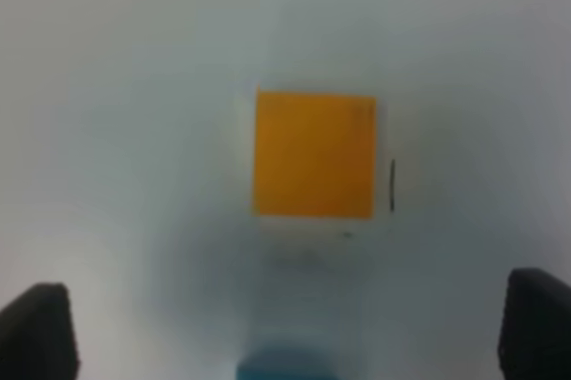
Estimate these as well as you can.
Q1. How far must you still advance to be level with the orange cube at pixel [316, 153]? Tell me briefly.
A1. 7.8 centimetres in the pointing direction.

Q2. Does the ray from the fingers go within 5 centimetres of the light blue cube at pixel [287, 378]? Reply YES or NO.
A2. NO

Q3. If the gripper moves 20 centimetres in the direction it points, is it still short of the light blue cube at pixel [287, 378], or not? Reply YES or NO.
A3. NO

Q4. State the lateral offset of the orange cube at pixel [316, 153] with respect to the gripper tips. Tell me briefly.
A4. Should be 1.4 centimetres right.

